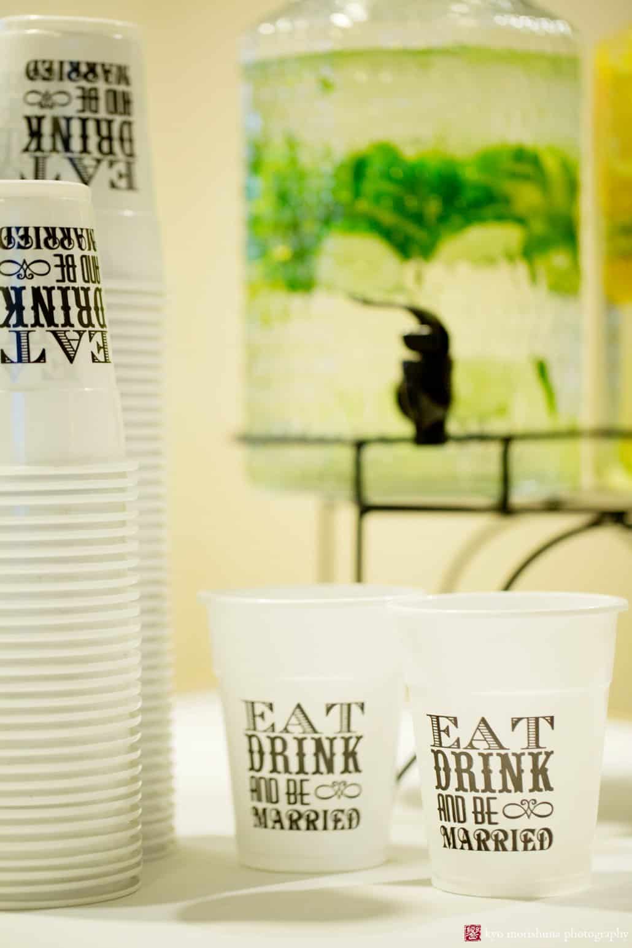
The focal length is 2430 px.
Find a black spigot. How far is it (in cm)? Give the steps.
Pixel: (424, 375)
Opposite edges: (417, 307), (432, 443)
Apparent size = √((432 - 417)² + (443 - 307)²) = 137 px
Physical size ≈ 6.5 cm
Depth = focal length × physical size / apparent size = 2430 × 6.5 / 137 = 115.3 cm
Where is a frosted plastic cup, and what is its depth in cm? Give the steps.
Pixel: (308, 721)
Opposite edges: (299, 588), (319, 869)
Apparent size = √((319 - 299)² + (869 - 588)²) = 282 px
Physical size ≈ 11.6 cm
Depth = focal length × physical size / apparent size = 2430 × 11.6 / 282 = 100.0 cm
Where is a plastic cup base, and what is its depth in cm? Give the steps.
Pixel: (516, 885)
Opposite edges: (435, 887), (588, 885)
Apparent size = √((588 - 435)² + (887 - 885)²) = 153 px
Physical size ≈ 6.0 cm
Depth = focal length × physical size / apparent size = 2430 × 6.0 / 153 = 95.3 cm
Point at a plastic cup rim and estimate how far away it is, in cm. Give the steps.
Pixel: (308, 594)
Opposite edges: (198, 598), (421, 593)
Apparent size = √((421 - 198)² + (598 - 593)²) = 223 px
Physical size ≈ 9.7 cm
Depth = focal length × physical size / apparent size = 2430 × 9.7 / 223 = 105.7 cm
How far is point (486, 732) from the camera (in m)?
0.932
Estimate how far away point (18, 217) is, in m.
0.964
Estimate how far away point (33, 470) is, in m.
0.952
